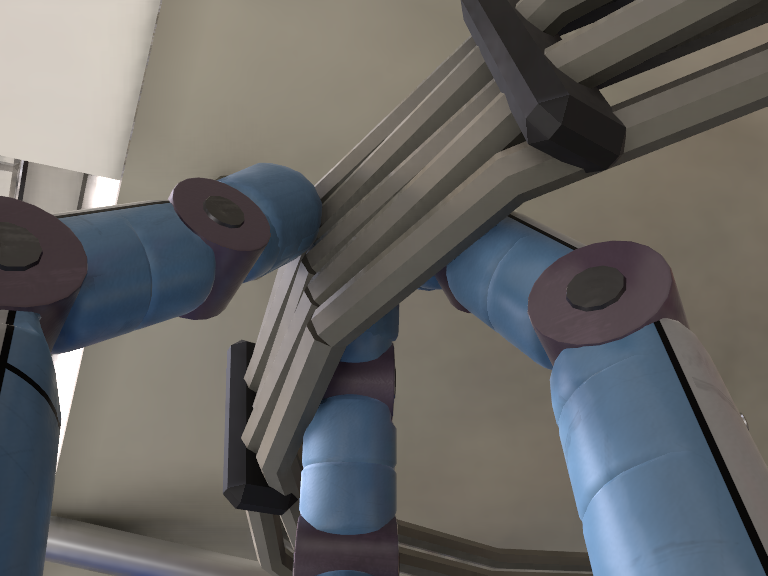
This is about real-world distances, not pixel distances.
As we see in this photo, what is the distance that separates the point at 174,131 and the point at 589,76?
8.29 inches

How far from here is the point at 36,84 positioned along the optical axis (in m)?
0.248

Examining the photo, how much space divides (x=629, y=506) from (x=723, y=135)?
0.357 meters

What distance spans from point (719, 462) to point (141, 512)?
0.368 metres

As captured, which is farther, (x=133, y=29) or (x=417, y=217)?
(x=133, y=29)

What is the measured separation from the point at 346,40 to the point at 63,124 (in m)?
0.114

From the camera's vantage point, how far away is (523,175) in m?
0.093

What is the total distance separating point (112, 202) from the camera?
0.957ft

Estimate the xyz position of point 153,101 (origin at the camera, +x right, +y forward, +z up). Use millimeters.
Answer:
(-88, 259, 71)

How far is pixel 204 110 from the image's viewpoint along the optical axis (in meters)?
0.267

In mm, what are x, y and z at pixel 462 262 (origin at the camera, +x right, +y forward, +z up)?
(12, 103, 4)

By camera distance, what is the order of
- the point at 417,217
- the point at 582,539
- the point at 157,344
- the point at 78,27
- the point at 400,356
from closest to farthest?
the point at 417,217
the point at 78,27
the point at 157,344
the point at 400,356
the point at 582,539

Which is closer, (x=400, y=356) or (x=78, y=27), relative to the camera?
(x=78, y=27)

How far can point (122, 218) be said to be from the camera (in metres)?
0.090

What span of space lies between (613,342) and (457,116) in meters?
0.047

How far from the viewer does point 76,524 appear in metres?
0.353

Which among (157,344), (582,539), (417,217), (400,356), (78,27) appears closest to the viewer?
(417,217)

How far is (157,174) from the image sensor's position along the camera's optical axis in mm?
275

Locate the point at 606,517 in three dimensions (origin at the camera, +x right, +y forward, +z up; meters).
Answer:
(0.021, 0.063, -0.021)

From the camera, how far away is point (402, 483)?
435mm

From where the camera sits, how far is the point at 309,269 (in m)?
0.123

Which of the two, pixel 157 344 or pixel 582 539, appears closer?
pixel 157 344

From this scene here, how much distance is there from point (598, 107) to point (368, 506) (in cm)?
7.5
